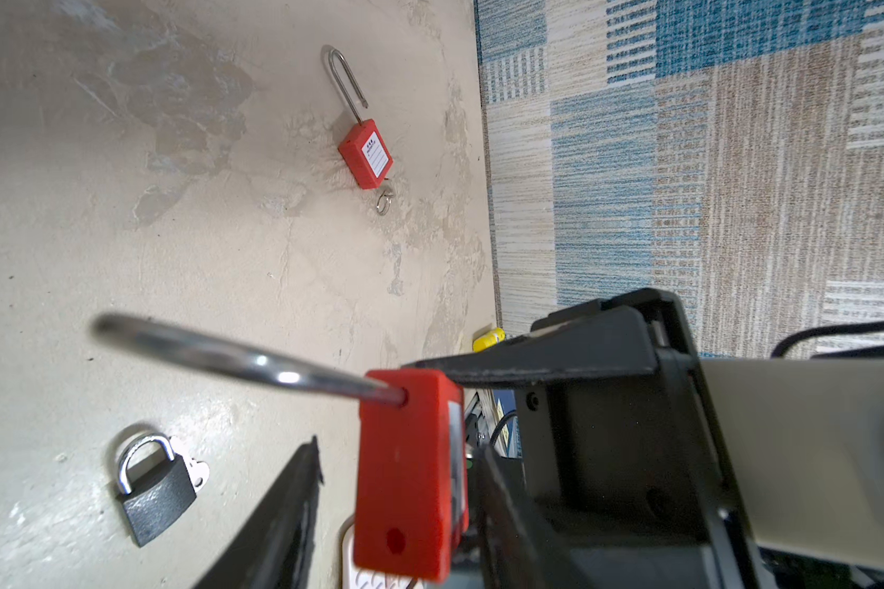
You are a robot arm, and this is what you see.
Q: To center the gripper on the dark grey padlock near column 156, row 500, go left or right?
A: left
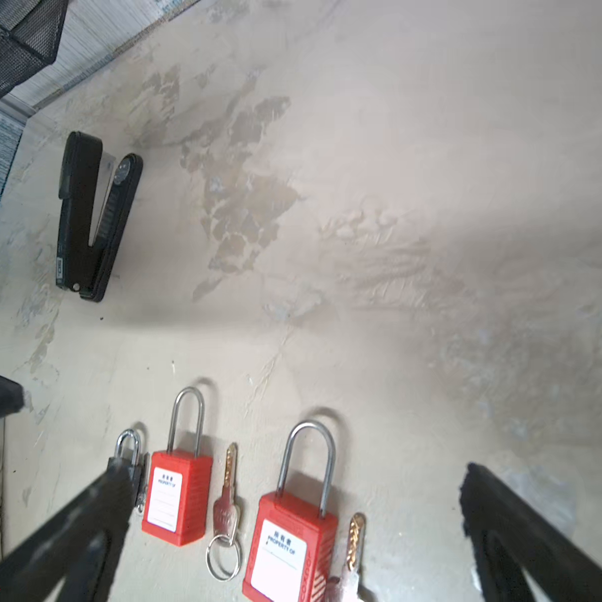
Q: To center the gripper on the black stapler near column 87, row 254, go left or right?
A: left
